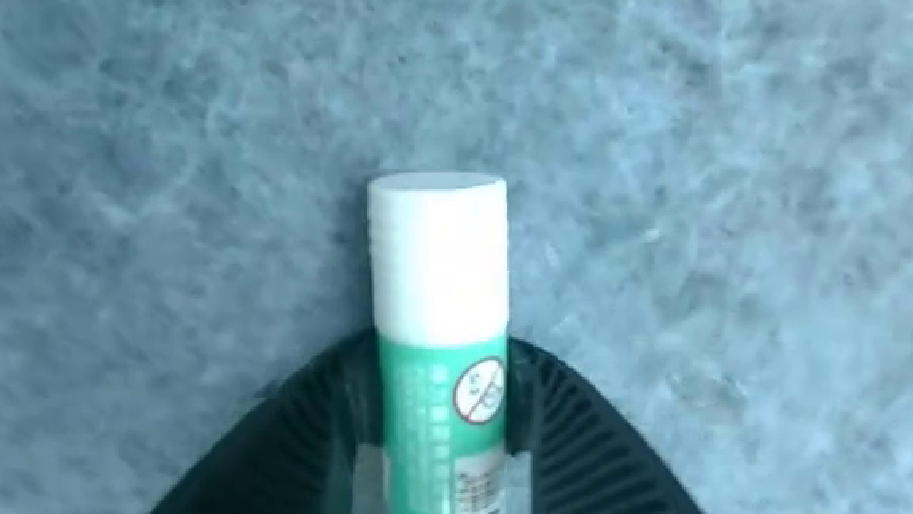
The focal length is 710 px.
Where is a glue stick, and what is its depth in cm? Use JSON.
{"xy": [438, 244], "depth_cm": 9.8}
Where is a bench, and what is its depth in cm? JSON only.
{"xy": [743, 77], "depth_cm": 10.7}
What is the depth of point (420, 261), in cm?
9.9
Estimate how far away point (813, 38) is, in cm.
10.5
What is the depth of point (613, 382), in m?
0.121
